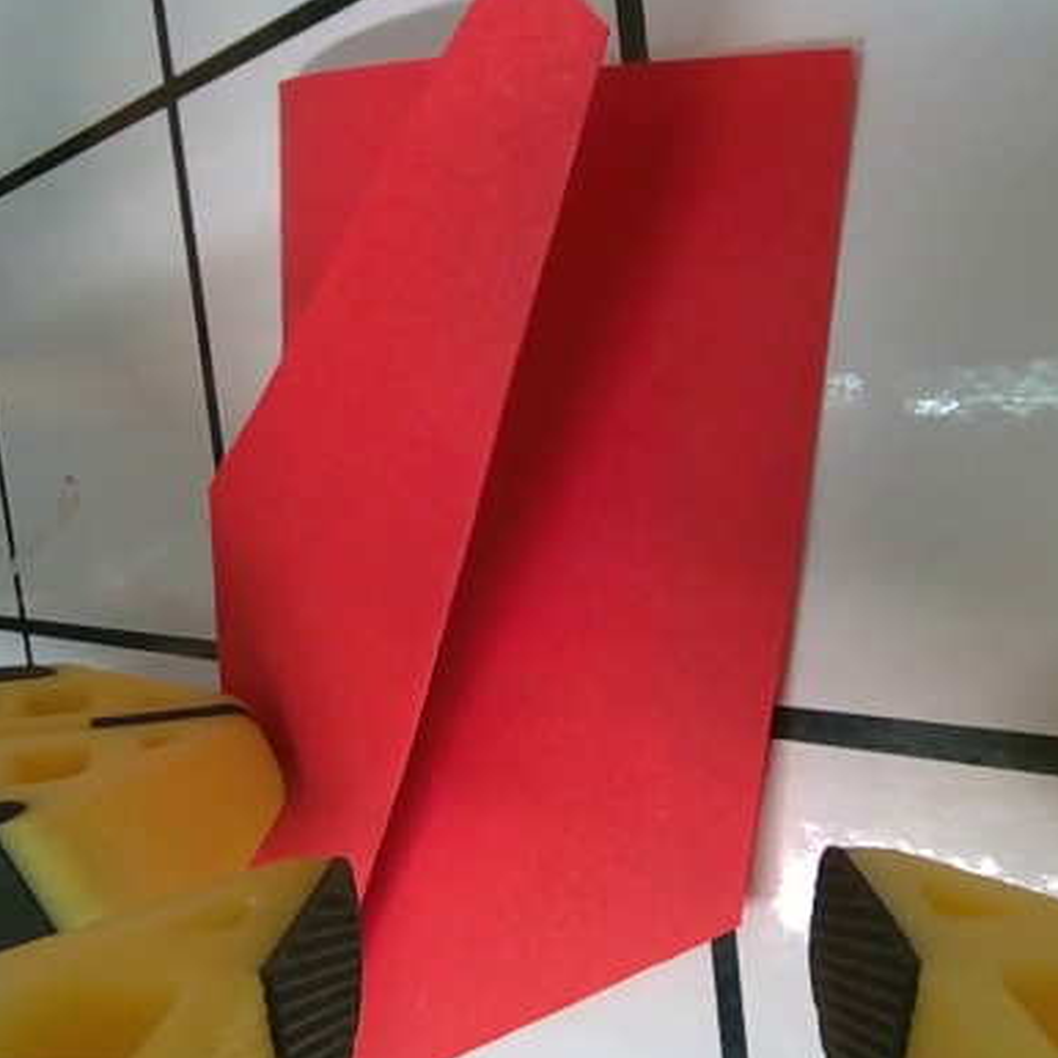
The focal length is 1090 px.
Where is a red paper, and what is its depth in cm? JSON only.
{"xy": [578, 798], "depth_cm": 14.0}
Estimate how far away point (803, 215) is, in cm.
11.2
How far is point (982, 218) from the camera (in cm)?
10.1
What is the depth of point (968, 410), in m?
0.104
